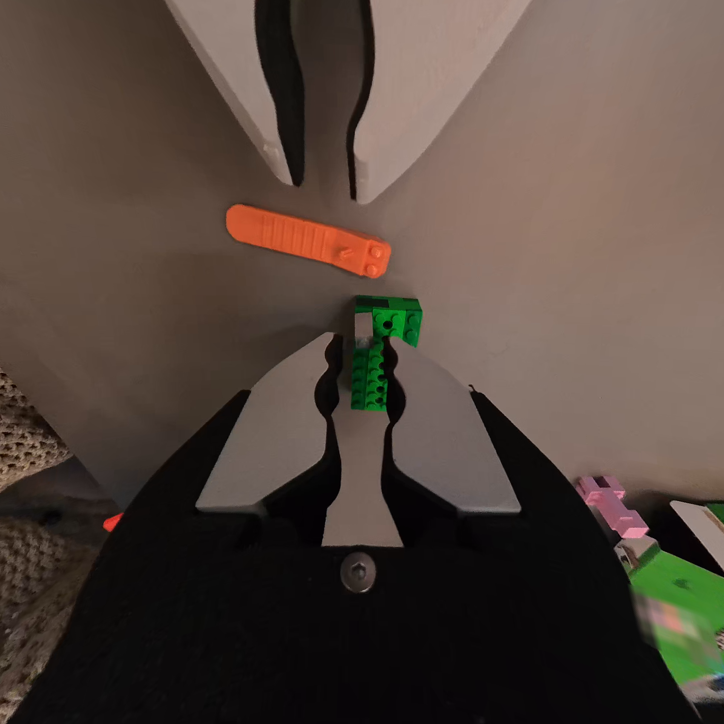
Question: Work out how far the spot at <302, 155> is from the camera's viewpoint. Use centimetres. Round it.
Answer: 8 centimetres, roughly.

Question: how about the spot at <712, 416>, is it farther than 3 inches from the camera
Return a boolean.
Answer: True

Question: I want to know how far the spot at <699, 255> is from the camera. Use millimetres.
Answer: Looks like 141 millimetres.

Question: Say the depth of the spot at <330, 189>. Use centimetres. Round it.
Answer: Looks like 13 centimetres.

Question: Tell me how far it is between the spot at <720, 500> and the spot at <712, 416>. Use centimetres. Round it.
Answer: approx 11 centimetres

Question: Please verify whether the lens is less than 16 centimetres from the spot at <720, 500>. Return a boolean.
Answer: False

